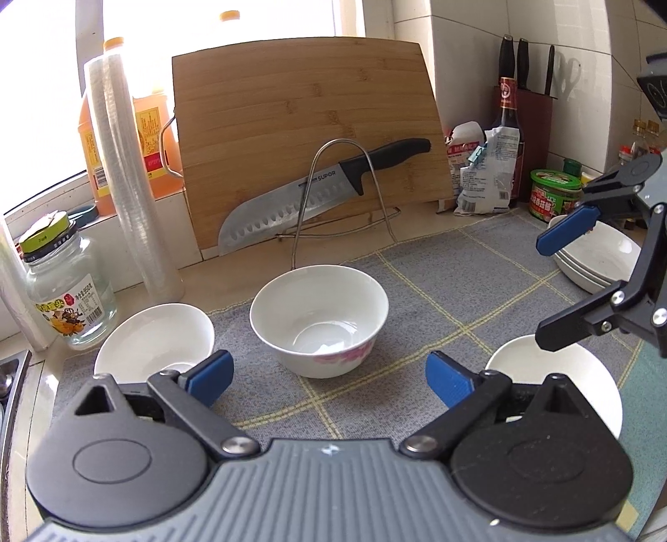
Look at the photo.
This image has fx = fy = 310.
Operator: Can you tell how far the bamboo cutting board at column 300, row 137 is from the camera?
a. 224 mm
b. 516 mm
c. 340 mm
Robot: c
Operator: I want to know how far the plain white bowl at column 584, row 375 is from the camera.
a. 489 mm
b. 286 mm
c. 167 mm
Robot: c
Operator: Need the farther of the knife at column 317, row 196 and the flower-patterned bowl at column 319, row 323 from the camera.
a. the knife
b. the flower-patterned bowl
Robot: a
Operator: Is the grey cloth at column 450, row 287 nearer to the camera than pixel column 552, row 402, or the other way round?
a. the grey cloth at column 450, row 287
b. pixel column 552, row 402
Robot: b
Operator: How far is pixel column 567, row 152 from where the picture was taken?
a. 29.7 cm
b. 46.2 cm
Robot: b
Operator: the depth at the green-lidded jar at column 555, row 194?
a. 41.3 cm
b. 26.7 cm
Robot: a
